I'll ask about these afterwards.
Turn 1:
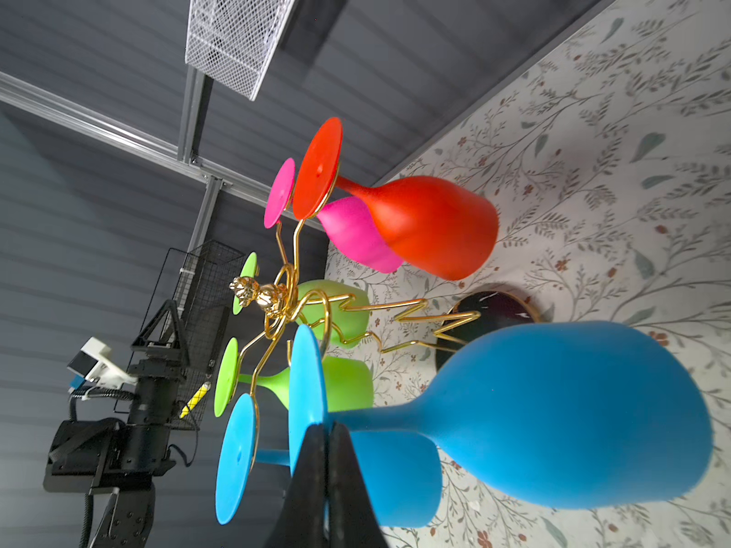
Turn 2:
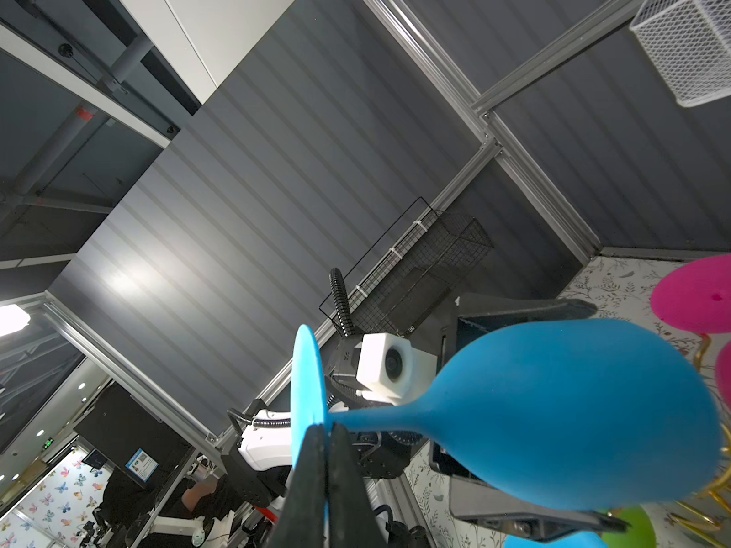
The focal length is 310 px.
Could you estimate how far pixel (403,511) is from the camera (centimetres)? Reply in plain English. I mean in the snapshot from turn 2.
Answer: The camera sees pixel (403,511) at a depth of 72.4 cm.
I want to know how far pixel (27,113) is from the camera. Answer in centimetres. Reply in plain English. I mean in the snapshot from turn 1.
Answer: The range from the camera to pixel (27,113) is 61.5 cm.
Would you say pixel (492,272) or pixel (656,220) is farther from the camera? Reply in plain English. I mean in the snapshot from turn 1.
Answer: Given pixel (492,272) and pixel (656,220), the farther one from the lens is pixel (492,272).
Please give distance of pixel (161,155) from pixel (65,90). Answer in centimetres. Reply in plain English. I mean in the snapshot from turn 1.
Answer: From pixel (161,155) to pixel (65,90) it is 22.1 cm.
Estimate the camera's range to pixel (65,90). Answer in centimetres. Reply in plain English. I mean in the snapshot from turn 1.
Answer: Looking through the camera, pixel (65,90) is about 61.4 cm away.
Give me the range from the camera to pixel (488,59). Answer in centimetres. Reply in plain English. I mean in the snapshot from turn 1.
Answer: Measured from the camera, pixel (488,59) is 52.9 cm away.
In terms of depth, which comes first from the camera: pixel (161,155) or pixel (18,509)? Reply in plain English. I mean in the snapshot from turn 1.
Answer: The nearer to the camera, of pixel (161,155) and pixel (18,509), is pixel (18,509).
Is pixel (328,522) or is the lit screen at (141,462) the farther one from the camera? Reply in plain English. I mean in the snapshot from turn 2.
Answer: Given pixel (328,522) and the lit screen at (141,462), the farther one from the lens is the lit screen at (141,462).
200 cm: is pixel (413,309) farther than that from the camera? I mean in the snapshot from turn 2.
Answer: no
